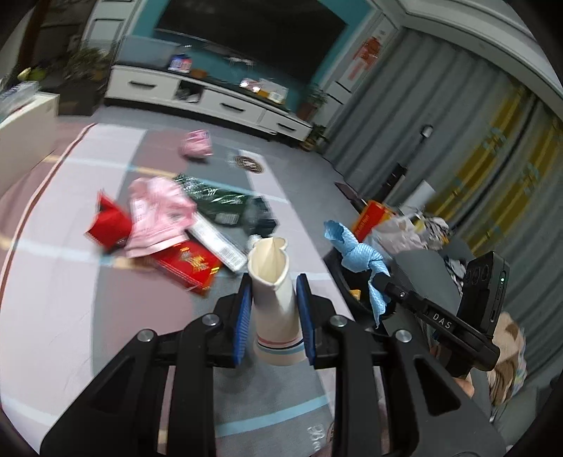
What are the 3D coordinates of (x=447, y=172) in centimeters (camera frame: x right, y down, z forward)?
(161.7, -49.5, 147.2)

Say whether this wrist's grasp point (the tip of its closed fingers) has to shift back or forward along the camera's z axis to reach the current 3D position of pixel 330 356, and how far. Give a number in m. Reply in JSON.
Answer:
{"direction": "back", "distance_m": 0.067}

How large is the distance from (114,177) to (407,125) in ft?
8.139

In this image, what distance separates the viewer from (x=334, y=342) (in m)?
0.070

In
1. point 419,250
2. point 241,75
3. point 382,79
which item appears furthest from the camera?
point 382,79

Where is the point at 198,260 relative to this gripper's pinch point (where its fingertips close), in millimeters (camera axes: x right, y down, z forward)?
(-95, 10, 132)

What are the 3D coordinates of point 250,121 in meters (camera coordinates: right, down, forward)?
(-0.210, -0.992, 1.873)

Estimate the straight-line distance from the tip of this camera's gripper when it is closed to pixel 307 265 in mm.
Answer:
276

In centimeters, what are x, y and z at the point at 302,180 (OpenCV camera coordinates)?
(25.4, -39.4, 182.7)

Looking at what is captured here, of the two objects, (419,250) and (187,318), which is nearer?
(187,318)

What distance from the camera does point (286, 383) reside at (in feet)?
0.710

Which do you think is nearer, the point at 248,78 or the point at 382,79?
the point at 248,78

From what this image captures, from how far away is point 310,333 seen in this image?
7.6 centimetres

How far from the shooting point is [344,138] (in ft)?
8.223

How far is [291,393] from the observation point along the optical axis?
208 mm

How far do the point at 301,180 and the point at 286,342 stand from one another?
177.7 centimetres

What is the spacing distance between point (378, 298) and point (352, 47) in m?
2.756

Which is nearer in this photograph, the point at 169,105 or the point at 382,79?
the point at 169,105

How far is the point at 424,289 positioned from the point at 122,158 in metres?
1.045

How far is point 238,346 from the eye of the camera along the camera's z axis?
0.069 m

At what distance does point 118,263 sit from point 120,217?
0.059 metres

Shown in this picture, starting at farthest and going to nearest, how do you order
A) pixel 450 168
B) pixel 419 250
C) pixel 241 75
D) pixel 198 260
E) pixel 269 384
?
pixel 241 75 → pixel 450 168 → pixel 419 250 → pixel 198 260 → pixel 269 384

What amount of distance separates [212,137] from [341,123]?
1785 millimetres

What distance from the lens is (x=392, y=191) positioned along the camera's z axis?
1978 mm

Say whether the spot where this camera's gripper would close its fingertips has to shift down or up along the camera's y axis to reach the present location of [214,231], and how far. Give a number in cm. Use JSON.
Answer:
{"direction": "up", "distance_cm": 2.6}

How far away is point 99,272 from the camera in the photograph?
0.194m

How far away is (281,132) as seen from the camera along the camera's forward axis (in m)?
2.095
